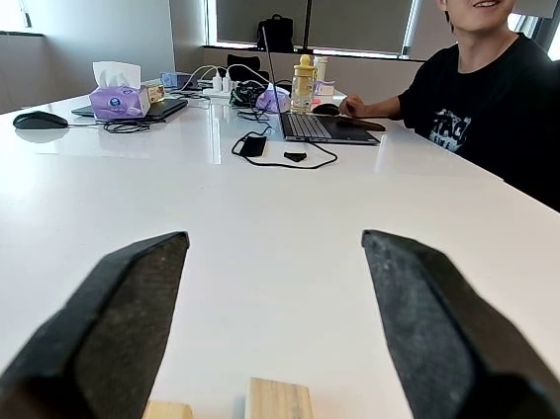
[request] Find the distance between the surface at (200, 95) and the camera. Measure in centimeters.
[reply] 122.6 centimeters
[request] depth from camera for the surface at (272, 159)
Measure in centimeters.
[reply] 57.5 centimeters
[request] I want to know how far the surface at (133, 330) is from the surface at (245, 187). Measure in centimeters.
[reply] 38.7 centimeters
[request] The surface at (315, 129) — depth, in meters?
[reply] 0.794 meters
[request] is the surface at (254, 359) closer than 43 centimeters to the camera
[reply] Yes
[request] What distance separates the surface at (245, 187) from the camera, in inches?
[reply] 17.7 inches
